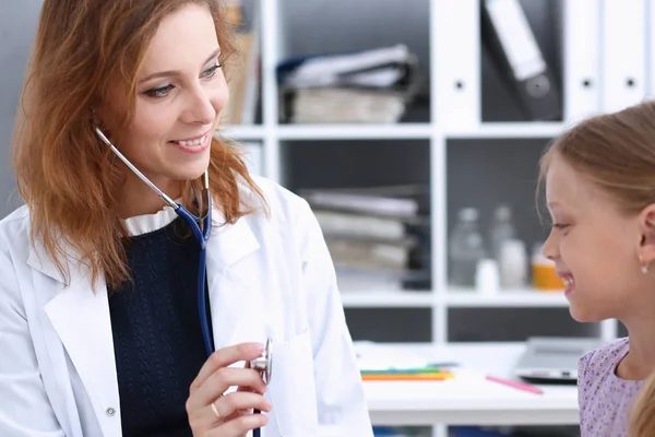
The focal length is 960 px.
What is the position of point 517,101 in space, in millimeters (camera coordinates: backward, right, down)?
(-2775, 549, -338)

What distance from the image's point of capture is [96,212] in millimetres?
1398

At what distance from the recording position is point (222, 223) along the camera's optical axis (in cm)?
147

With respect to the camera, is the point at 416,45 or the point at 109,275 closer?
the point at 109,275

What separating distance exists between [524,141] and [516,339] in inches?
24.7

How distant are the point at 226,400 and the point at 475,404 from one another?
2.19 ft

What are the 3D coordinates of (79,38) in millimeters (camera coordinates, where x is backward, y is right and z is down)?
(-1320, -340, -246)

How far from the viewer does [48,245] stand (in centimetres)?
139

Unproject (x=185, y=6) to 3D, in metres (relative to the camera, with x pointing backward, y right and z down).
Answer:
(-1.31, -0.19, -0.29)

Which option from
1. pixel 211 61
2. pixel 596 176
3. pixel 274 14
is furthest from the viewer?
pixel 274 14

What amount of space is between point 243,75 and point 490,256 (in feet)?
2.90

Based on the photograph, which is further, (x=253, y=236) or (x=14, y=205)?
(x=14, y=205)

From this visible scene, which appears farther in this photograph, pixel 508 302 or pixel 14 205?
pixel 508 302

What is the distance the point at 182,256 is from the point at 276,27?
133 centimetres

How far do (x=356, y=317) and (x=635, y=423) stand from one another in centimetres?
209

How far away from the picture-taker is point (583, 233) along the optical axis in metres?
1.13

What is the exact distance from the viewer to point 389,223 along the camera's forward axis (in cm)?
262

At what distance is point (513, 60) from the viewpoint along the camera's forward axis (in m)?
2.58

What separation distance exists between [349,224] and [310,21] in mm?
724

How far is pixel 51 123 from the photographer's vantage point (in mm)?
1370

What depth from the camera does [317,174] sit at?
9.93 ft

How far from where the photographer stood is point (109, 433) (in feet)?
4.42

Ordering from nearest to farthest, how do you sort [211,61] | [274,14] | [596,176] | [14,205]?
[596,176] → [211,61] → [14,205] → [274,14]
